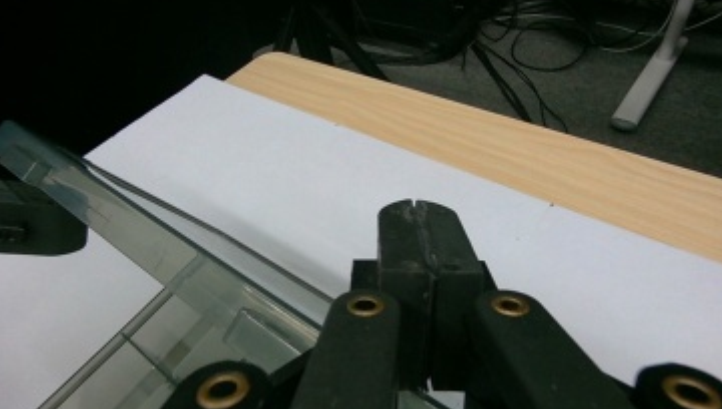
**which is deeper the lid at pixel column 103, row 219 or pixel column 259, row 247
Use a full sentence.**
Of the pair the lid at pixel column 103, row 219 and pixel column 259, row 247, the one farther out is pixel column 259, row 247.

